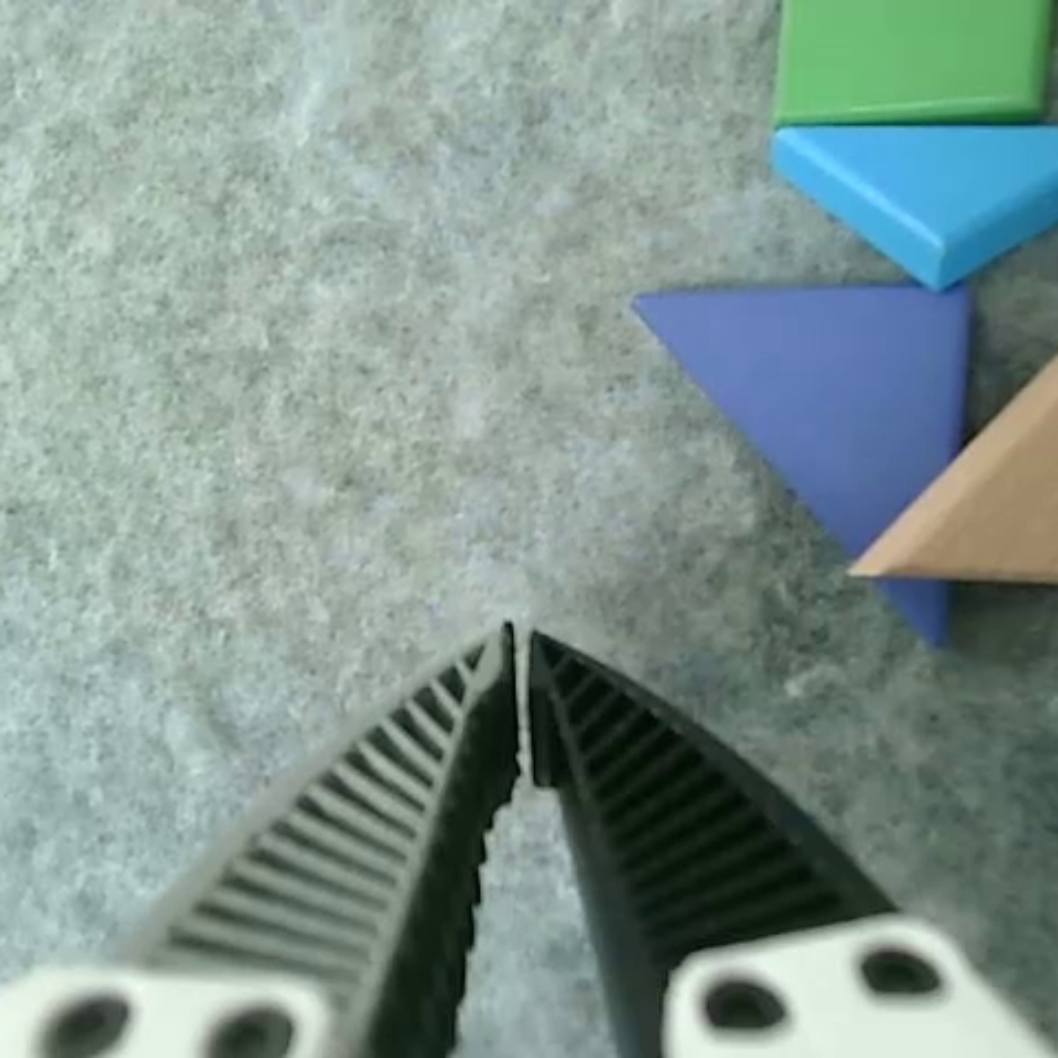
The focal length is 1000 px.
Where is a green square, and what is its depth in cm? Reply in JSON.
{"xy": [913, 60], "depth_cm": 12.4}
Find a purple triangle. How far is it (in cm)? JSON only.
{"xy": [836, 408], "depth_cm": 12.6}
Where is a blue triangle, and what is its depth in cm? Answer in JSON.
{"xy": [957, 188], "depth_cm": 12.0}
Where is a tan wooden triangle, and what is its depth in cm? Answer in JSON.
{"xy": [1023, 486], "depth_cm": 11.4}
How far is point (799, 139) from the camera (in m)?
0.128
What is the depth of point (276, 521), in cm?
15.1
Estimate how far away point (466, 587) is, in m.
0.143
